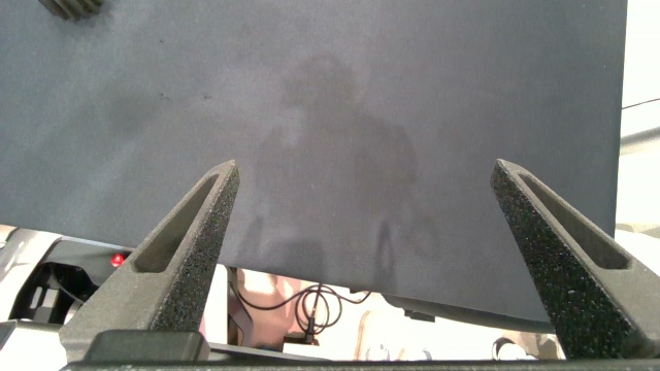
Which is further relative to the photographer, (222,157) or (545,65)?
(545,65)

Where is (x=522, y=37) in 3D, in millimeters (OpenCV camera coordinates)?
(182, -144, 322)

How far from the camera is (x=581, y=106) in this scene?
322 mm

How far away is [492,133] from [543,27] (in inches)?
5.04

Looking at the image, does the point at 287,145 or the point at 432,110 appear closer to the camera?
the point at 287,145

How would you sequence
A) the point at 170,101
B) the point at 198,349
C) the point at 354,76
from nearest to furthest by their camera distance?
the point at 198,349 < the point at 170,101 < the point at 354,76

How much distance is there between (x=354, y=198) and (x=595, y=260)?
199mm

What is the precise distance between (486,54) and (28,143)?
384mm

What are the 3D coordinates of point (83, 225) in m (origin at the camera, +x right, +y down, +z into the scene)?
(-0.183, 0.028, 0.241)

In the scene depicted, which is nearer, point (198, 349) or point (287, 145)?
point (198, 349)

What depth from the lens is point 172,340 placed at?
6.0cm

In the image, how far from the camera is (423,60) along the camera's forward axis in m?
0.302

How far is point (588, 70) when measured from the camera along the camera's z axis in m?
0.329

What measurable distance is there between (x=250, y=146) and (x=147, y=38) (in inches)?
4.65

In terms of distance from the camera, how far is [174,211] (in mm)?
93

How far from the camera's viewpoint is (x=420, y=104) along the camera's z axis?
29.6 centimetres

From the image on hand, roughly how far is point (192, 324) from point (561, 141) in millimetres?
348

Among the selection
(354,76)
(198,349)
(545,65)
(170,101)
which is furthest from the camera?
(545,65)

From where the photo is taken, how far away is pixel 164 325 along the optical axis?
70 mm

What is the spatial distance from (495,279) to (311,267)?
0.159 m

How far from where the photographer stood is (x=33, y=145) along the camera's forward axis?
242 millimetres

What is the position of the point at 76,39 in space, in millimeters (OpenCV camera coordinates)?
(-198, -113, 255)

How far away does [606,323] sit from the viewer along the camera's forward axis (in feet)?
0.230
